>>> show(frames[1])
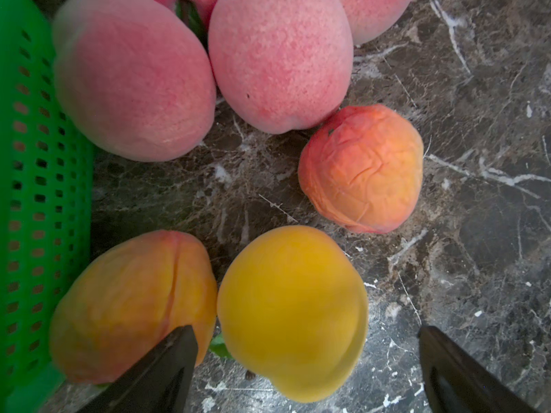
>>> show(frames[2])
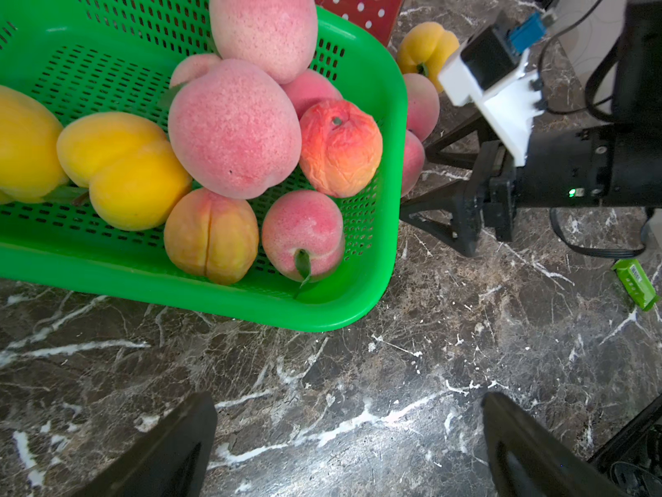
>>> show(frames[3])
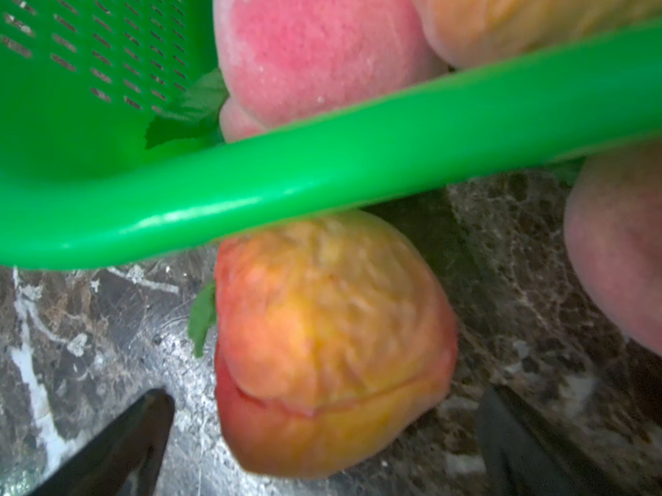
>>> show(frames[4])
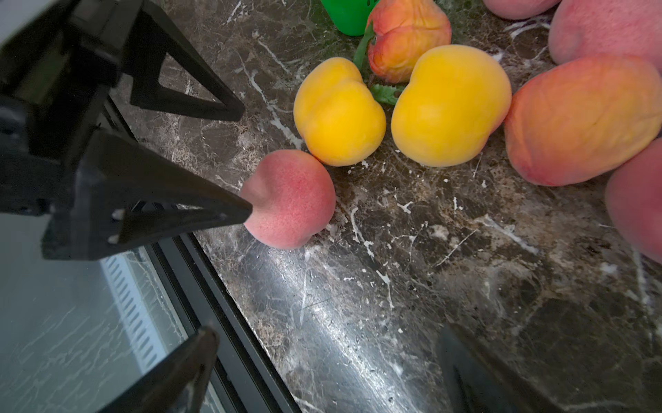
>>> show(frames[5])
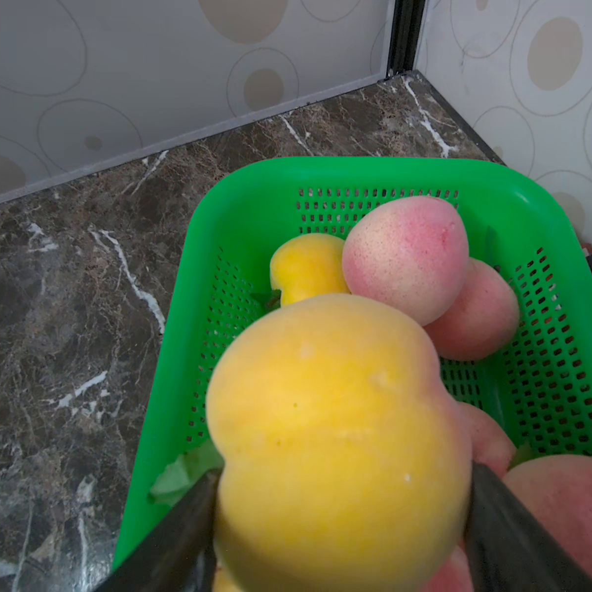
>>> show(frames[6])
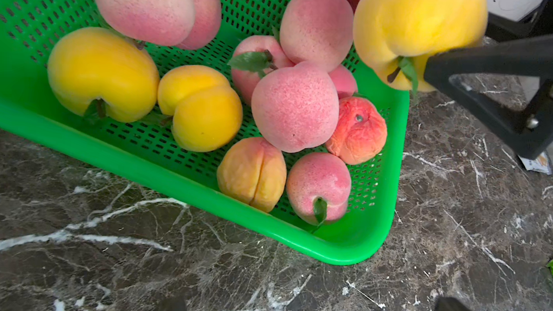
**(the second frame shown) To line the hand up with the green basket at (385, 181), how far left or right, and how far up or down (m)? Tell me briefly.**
About 0.03 m to the right and 0.03 m up.

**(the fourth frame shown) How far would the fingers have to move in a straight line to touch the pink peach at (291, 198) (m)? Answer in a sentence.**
Distance is 0.10 m.

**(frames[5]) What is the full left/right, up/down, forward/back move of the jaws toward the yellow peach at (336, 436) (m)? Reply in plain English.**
Looks like 0.00 m to the left, 0.03 m up and 0.01 m back.

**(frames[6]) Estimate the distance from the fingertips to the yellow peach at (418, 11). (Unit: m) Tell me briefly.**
Around 0.15 m to the yellow peach at (418, 11).

